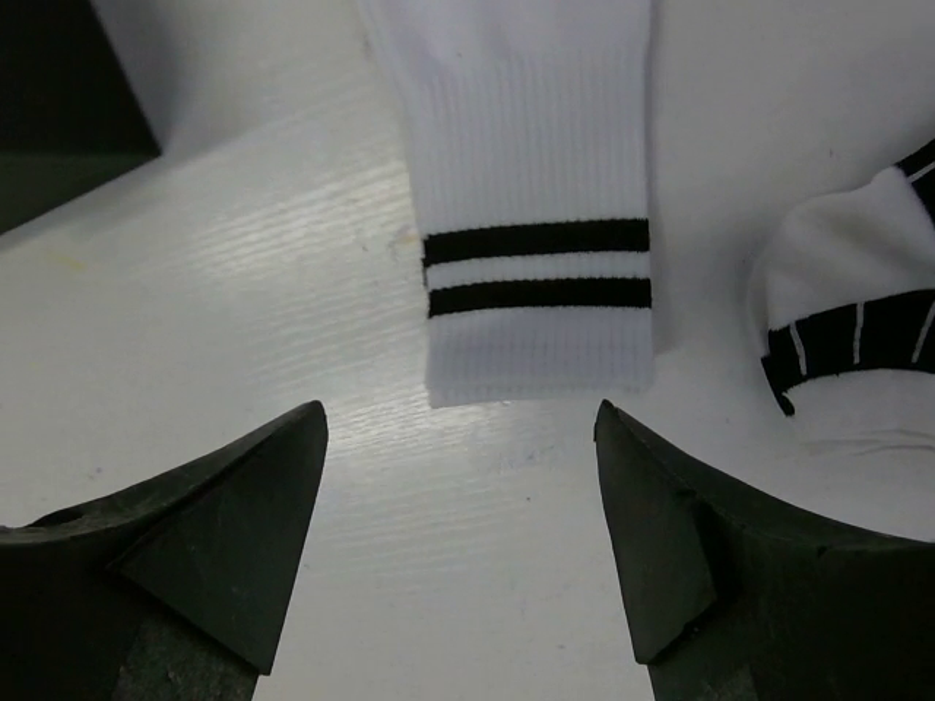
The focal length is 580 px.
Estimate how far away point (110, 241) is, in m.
0.222
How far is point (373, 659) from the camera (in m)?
0.259
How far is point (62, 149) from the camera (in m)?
0.166
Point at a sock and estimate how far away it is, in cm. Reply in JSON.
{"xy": [520, 94], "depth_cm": 17.3}
